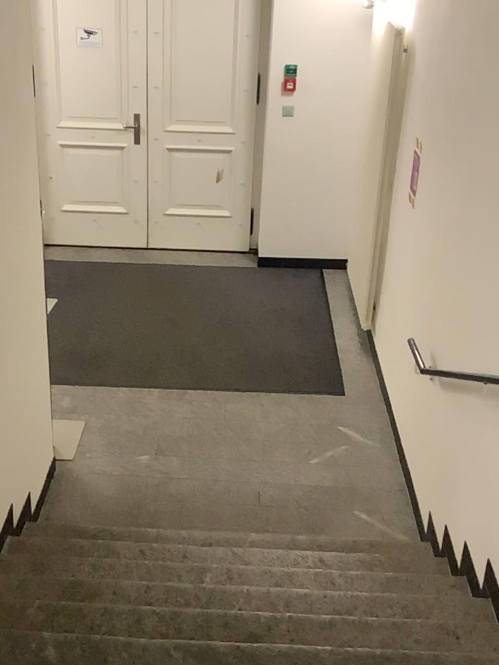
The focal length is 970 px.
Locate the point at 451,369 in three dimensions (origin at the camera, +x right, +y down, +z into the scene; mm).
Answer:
(834, 152, 4046)

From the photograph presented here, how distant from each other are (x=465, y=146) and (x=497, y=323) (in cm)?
100

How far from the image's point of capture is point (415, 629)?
311 centimetres

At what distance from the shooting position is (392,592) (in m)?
3.57

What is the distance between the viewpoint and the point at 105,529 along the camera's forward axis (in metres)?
4.44

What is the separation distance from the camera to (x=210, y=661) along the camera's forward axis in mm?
2732

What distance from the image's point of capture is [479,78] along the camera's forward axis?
3.96m

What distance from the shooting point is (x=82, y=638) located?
285cm

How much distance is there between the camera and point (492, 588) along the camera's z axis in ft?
11.6

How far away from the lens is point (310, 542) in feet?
14.3

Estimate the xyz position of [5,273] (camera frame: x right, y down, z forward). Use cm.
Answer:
(-103, -25, 402)

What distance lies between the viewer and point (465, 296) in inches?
157

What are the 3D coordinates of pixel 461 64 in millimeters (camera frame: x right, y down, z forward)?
(922, -1171, 4228)
